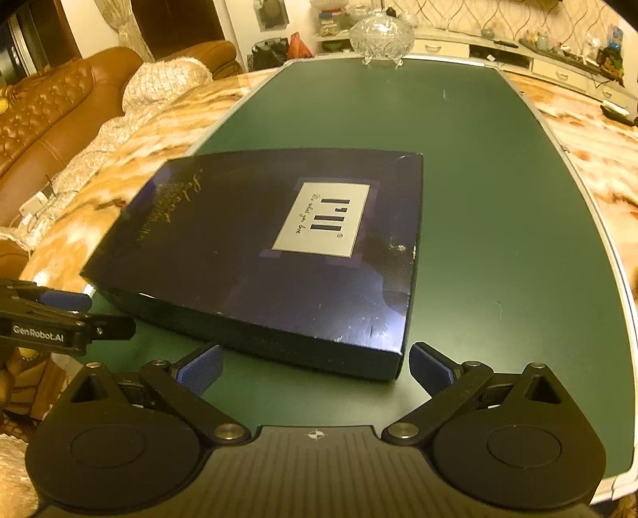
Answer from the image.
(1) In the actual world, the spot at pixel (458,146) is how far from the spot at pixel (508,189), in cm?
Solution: About 9.1 cm
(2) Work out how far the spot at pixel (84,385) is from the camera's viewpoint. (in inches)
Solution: About 2.5 in
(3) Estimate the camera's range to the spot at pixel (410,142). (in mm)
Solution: About 324 mm
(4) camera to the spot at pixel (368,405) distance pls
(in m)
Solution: About 0.166 m
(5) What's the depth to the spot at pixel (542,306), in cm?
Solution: About 17.9 cm
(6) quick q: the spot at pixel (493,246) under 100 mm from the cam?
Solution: No
